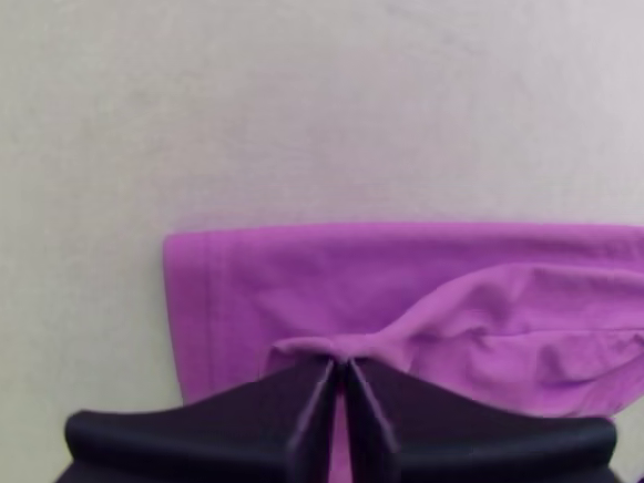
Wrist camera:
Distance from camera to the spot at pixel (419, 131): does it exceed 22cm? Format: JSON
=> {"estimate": false}
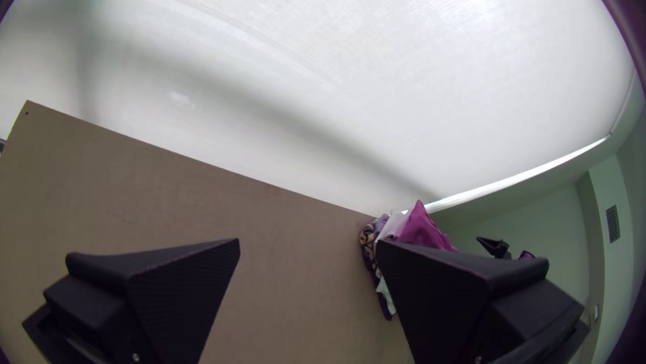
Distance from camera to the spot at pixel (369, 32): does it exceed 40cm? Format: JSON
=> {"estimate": false}
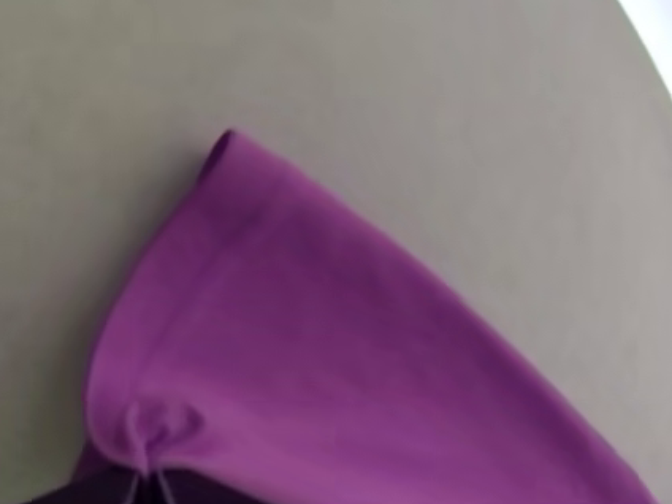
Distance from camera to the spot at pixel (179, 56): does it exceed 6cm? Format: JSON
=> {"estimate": true}
